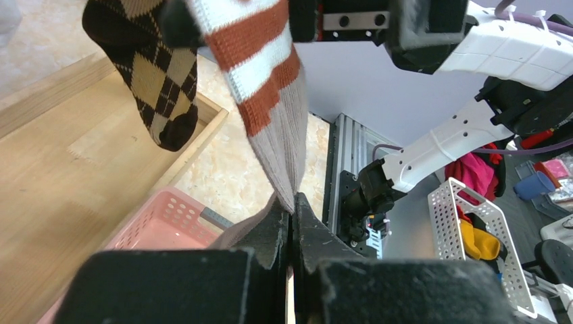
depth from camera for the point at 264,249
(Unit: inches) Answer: 3.1in
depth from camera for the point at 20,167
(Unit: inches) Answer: 15.4in
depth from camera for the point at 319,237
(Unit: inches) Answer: 3.4in
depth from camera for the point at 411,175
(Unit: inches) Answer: 20.3in
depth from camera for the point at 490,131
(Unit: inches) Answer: 16.4in
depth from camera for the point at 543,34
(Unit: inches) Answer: 12.1in
